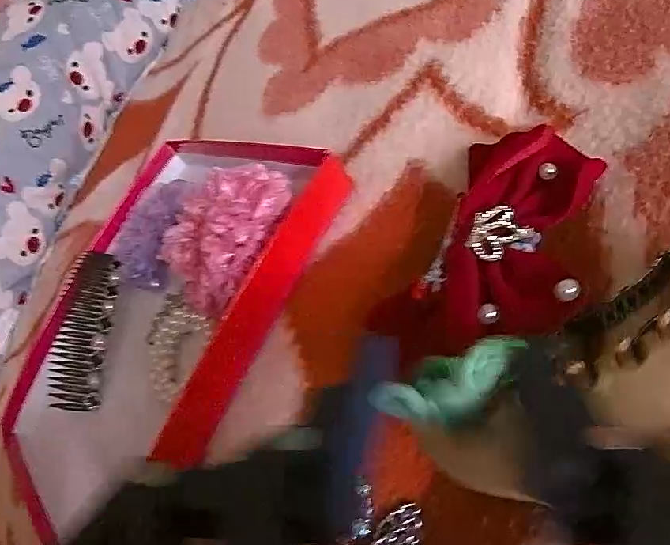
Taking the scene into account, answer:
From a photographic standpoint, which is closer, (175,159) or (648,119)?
(648,119)

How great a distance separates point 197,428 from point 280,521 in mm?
165

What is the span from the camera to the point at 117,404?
280 millimetres

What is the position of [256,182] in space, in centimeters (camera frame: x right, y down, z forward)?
(-4.3, -4.7, 25.8)

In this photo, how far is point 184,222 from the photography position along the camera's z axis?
0.28 meters

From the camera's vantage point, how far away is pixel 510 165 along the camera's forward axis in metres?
0.19

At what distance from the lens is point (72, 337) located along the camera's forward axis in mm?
305

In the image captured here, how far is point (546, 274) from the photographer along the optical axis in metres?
0.16

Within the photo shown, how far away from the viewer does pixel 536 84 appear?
0.24m

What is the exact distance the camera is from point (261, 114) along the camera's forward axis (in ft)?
1.18

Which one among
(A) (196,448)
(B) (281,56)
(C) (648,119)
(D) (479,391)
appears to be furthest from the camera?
(B) (281,56)

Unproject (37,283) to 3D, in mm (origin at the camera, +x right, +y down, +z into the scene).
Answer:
(-346, 22, 486)

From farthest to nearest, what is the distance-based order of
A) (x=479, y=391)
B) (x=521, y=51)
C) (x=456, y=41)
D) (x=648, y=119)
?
(x=456, y=41) > (x=521, y=51) > (x=648, y=119) > (x=479, y=391)

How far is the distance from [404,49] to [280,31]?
0.15 metres

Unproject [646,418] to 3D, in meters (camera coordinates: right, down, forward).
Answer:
(0.076, 0.040, 0.101)

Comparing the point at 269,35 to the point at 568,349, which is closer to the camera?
the point at 568,349

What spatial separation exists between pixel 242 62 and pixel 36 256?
329 millimetres

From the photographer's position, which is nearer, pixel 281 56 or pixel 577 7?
pixel 577 7

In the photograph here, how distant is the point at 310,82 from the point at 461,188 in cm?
16.8

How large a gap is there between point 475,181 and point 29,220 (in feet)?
1.62

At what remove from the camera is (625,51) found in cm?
20.2

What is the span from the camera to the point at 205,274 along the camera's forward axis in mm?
235

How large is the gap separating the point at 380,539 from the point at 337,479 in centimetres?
11.1
